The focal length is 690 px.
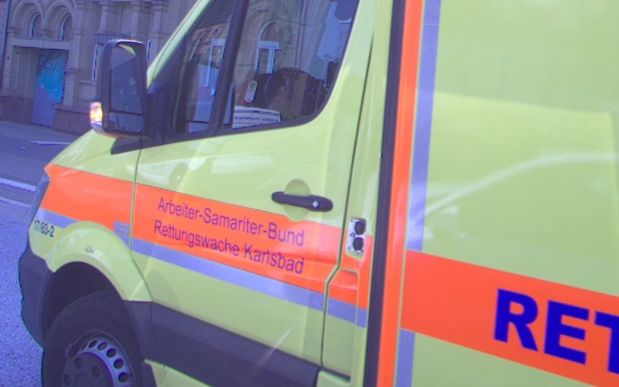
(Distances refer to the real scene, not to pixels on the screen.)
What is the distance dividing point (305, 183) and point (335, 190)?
0.13 meters

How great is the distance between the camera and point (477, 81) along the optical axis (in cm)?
160

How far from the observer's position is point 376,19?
6.50 ft

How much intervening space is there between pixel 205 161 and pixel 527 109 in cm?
137

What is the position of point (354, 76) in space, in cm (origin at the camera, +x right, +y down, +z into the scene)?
(13, -34, 207)

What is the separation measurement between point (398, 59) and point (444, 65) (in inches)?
5.8

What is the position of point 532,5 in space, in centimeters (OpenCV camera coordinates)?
(53, -43, 158)

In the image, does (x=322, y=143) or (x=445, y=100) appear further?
(x=322, y=143)

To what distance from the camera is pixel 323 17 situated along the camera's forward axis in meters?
1.98

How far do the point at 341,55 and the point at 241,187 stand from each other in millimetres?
580

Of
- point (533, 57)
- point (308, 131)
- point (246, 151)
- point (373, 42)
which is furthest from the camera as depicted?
point (246, 151)

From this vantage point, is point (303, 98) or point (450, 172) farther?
point (303, 98)

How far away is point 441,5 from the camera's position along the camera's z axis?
5.23 ft

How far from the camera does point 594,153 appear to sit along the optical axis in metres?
1.25

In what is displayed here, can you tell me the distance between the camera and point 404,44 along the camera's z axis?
171cm

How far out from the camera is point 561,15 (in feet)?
5.04

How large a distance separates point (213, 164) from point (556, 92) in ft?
4.66

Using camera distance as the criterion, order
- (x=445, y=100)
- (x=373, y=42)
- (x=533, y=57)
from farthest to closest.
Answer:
(x=373, y=42) → (x=445, y=100) → (x=533, y=57)

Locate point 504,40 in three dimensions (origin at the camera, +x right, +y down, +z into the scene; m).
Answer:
(0.41, -0.31, 1.41)

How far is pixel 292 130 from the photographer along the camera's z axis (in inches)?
86.7

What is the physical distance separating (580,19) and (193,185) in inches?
61.8

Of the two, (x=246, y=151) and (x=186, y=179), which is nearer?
(x=246, y=151)

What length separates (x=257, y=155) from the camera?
230cm
